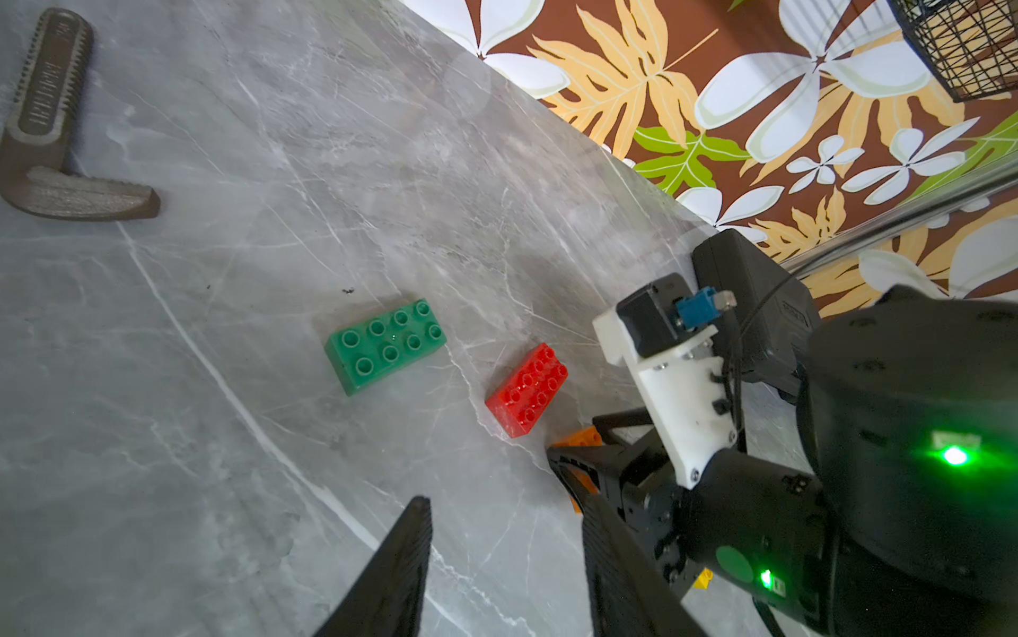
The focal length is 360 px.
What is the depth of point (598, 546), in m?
0.08
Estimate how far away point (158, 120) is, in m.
0.21
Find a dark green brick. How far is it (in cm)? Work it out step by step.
Location: (385, 345)
Edge pixels: (334, 368), (434, 314)
Span in pixels = √((434 − 334)² + (368 − 314)²) = 114 px
True span ≈ 6.6 cm
Distance = focal length × true span / span in pixels = 360 × 6.6 / 114 = 20.8 cm
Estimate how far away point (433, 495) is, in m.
0.21
